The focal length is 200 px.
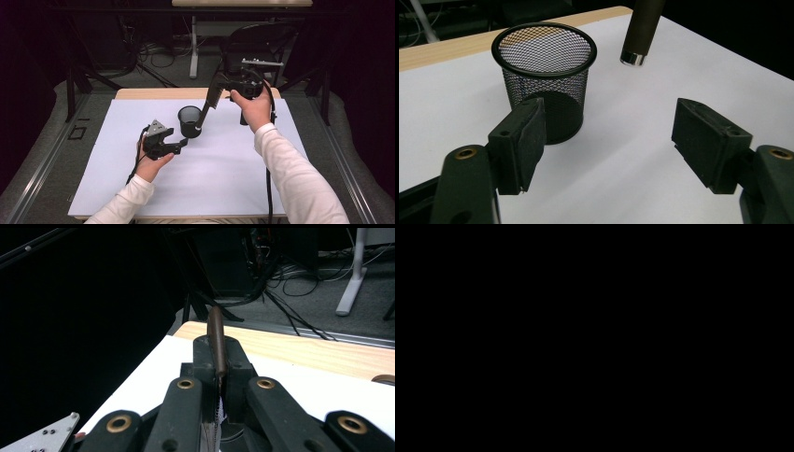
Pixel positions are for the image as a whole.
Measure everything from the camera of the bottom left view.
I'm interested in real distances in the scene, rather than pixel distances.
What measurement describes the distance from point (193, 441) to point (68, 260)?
1250 mm

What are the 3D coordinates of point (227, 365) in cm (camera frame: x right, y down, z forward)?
(1.2, 1.0, 8.2)

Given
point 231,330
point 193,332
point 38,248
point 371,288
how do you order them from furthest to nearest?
point 371,288
point 38,248
point 193,332
point 231,330

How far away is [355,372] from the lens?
0.370 meters

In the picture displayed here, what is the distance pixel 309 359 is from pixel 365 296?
49.37 inches

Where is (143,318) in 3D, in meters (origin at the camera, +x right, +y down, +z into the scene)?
(-0.389, -0.155, 1.459)

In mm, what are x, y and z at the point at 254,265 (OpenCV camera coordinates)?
(474, -615, 1687)

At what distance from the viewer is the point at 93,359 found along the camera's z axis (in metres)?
1.193

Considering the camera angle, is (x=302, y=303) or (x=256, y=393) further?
(x=302, y=303)

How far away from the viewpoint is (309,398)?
0.348 meters

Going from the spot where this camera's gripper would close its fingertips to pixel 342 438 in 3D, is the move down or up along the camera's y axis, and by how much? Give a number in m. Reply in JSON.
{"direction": "down", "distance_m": 0.018}

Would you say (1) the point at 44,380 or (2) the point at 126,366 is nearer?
(1) the point at 44,380

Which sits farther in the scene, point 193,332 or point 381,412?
point 193,332

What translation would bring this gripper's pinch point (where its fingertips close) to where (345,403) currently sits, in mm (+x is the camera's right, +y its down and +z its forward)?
(227, 96, 208)

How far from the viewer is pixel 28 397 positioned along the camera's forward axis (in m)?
0.962

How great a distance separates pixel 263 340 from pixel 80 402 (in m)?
1.115

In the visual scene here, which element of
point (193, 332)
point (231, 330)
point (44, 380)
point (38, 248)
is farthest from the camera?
point (44, 380)

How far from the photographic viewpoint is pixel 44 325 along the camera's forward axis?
0.977 metres

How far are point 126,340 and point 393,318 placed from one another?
1.583 metres

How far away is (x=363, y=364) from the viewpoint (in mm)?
374

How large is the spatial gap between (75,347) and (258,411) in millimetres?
1248

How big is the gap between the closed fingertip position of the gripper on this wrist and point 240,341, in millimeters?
448

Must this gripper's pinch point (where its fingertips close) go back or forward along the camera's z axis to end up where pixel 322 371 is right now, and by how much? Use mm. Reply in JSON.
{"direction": "forward", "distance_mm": 261}

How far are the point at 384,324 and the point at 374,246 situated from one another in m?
0.695

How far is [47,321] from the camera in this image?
0.985 meters

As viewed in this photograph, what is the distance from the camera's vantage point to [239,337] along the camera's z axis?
55.8 cm

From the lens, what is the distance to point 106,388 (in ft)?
4.203
